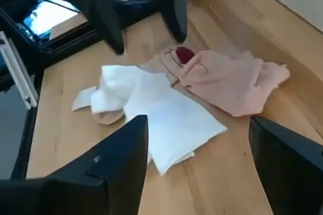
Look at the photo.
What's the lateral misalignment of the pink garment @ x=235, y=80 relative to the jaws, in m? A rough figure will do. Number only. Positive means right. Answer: 0.06
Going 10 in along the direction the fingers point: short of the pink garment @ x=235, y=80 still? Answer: no
